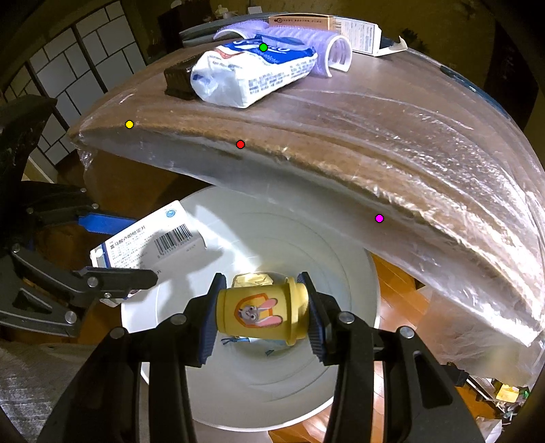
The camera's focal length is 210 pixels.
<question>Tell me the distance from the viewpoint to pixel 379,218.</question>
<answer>about 0.077 m</answer>
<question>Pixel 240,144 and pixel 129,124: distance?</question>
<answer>about 0.107 m</answer>
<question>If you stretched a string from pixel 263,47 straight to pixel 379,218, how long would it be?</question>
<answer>about 0.118 m</answer>
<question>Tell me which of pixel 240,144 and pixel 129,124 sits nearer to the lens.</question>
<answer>pixel 240,144</answer>
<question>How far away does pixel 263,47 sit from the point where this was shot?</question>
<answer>about 0.093 m</answer>
